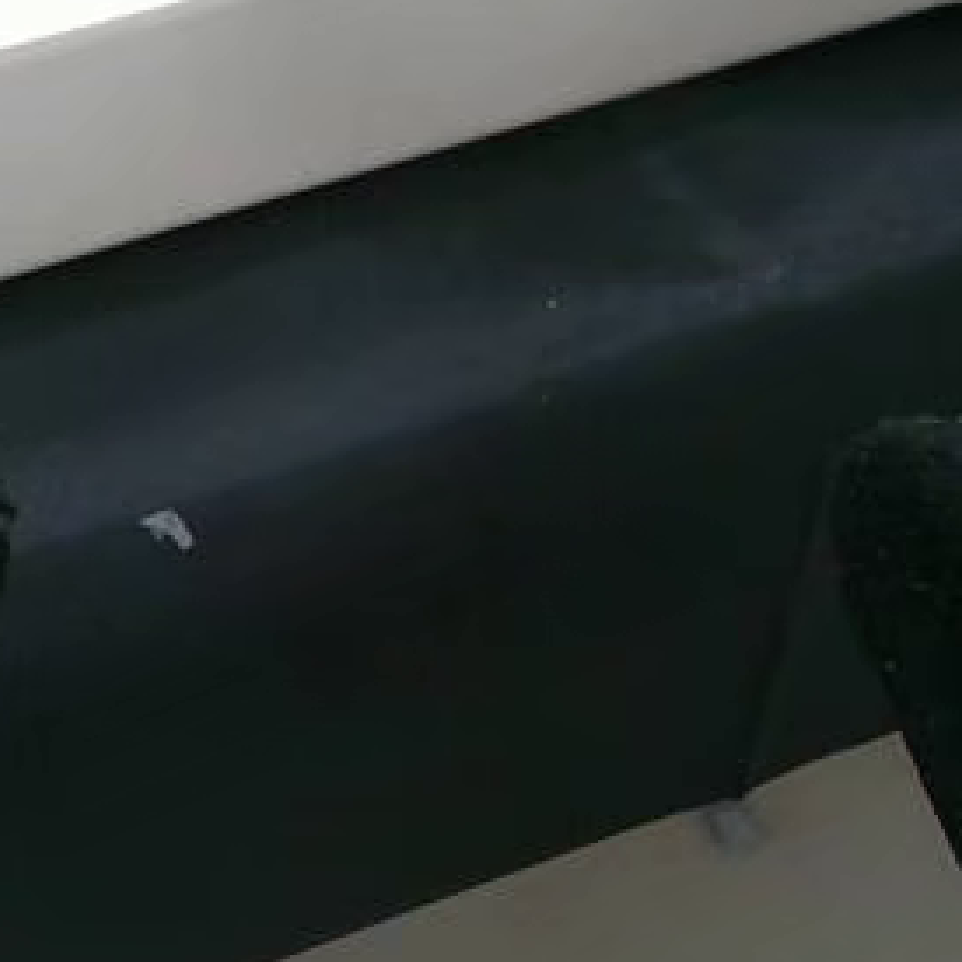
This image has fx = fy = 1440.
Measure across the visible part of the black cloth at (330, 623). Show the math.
Real size ~ 10.7 cm
Endpoints: (203, 228), (419, 901)
Apparent size = sqrt((419 - 203)**2 + (901 - 228)**2) = 707 px
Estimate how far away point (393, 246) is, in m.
0.19
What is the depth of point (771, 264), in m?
0.19
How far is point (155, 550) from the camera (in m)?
0.17
